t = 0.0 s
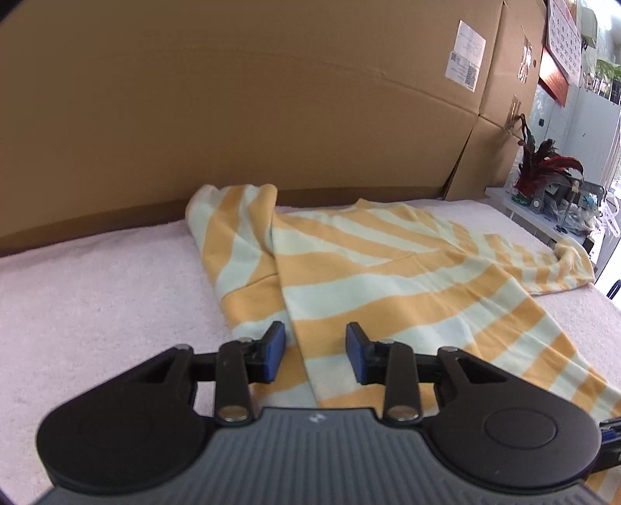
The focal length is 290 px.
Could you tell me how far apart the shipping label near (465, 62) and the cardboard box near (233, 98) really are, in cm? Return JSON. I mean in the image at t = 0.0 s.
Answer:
{"result_cm": 30}
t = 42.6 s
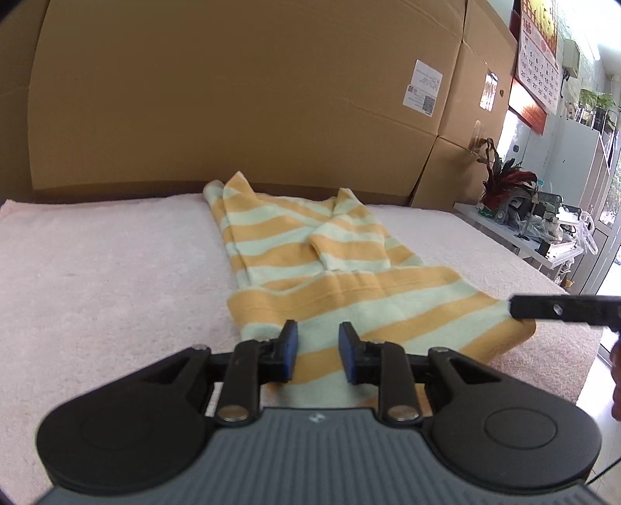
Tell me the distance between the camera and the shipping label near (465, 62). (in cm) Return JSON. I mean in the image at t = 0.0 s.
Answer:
{"result_cm": 28}
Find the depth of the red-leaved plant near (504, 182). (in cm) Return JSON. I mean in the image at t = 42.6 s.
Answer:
{"result_cm": 56}
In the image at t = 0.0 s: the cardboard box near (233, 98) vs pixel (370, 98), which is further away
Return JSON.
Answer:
{"result": "pixel (370, 98)"}
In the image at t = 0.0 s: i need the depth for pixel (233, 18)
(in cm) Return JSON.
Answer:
{"result_cm": 16}
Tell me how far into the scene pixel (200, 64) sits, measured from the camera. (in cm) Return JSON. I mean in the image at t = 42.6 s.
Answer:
{"result_cm": 27}
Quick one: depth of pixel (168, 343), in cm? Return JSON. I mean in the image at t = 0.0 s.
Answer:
{"result_cm": 15}
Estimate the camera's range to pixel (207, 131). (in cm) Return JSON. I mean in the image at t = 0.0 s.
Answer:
{"result_cm": 22}
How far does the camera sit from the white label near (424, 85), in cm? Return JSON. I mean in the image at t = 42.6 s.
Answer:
{"result_cm": 41}
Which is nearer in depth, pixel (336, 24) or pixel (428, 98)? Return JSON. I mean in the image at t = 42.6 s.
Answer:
{"result": "pixel (336, 24)"}
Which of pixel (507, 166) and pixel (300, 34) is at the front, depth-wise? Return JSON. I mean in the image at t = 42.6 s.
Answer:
{"result": "pixel (300, 34)"}
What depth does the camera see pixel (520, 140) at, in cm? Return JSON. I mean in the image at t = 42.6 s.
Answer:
{"result_cm": 73}
